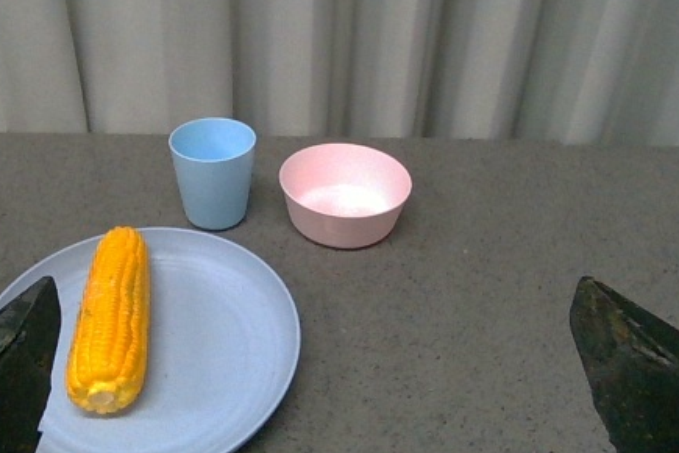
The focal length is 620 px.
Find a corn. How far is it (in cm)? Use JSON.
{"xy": [106, 363], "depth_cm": 37.9}
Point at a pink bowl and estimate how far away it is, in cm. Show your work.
Position in the image: (347, 191)
Edges: (286, 196), (408, 196)
Size in pixels = 408 − 286 = 122 px
True size ≈ 11.3 cm
Depth = focal length × true size / size in pixels = 620 × 11.3 / 122 = 57.4 cm
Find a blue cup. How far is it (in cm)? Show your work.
Position in the image: (214, 146)
Edges: (177, 174), (250, 174)
Size in pixels = 250 − 177 = 73 px
True size ≈ 6.4 cm
Depth = focal length × true size / size in pixels = 620 × 6.4 / 73 = 54.4 cm
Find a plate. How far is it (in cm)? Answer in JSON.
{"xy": [225, 324], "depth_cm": 46.3}
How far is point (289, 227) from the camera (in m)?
0.58
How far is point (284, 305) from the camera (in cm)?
45.4
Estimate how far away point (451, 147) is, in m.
0.70
